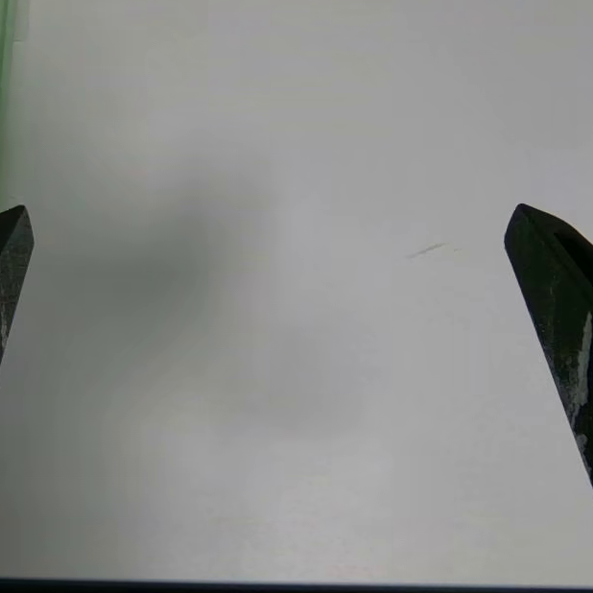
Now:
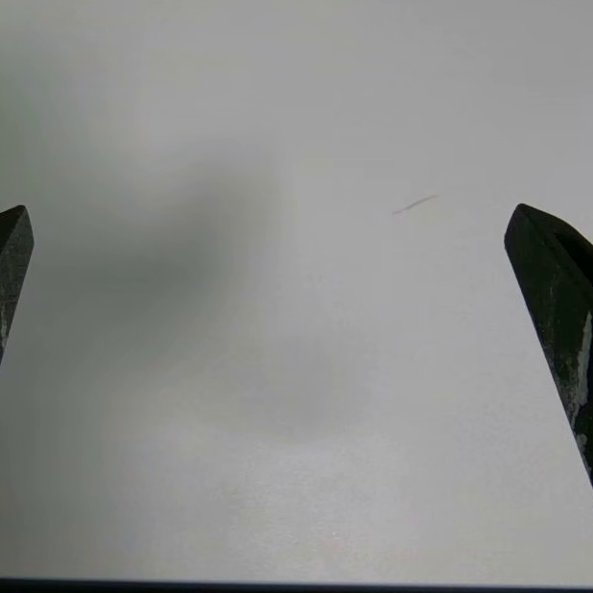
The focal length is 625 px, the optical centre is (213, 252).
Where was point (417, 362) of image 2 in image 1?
[426, 394]
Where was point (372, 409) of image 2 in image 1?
[381, 437]
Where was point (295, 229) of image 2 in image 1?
[314, 262]
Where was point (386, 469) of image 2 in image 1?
[392, 496]
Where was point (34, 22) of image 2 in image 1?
[78, 55]
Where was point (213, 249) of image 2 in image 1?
[236, 276]
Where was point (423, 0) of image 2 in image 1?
[443, 52]
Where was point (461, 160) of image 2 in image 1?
[473, 204]
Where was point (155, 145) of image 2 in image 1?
[187, 176]
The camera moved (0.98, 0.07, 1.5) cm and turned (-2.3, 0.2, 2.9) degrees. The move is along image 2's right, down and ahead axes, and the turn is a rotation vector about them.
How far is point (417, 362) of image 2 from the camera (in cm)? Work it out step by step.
Match in image 1: (426, 394)
Lens distortion: small
Without the rotation = (426, 394) rotated by (2.3, -0.2, -2.9) degrees = (428, 357)
Parallax in x = 428 - 417 = 11 px
Pixels from centre = 428 - 213 = 215 px
Depth = (focal length * move right - pixels from centre * move ahead) / parallax = (625 * 0.98 - 215 * 1.5) / 11 = (612.5 - 322.5) / 11 = 290 / 11 = 26.4 cm
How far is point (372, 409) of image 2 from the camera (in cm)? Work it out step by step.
Match in image 1: (381, 437)
Lens distortion: small
Without the rotation = (381, 437) rotated by (2.3, -0.2, -2.9) degrees = (385, 401)
Parallax in x = 385 - 372 = 13 px
Pixels from centre = 385 - 213 = 172 px
Depth = (focal length * move right - pixels from centre * move ahead) / parallax = (625 * 0.98 - 172 * 1.5) / 13 = (612.5 - 258) / 13 = 354.5 / 13 = 27.3 cm
